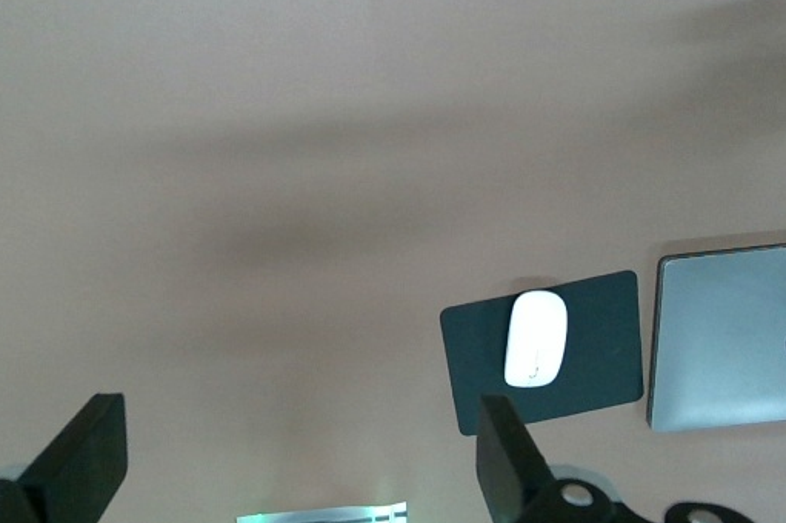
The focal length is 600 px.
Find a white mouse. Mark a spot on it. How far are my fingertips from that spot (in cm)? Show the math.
Where the fingertips would meet: at (302, 409), depth ≈ 16.4 cm
White mouse: at (536, 340), depth ≈ 60.7 cm
Forward = object depth − fingertip depth = 60.7 − 16.4 = 44.3 cm
Right of the fingertips ≈ 21.0 cm
Down from the fingertips ≈ 9.8 cm
Distance = √(forward² + right² + down²) = √(44.3² + 21.0² + 9.8²) = 50.0 cm
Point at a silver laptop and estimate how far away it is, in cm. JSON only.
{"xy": [743, 329], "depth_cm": 62.6}
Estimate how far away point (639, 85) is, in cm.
55.2
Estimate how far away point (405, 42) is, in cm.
53.1
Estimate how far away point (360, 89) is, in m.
0.542
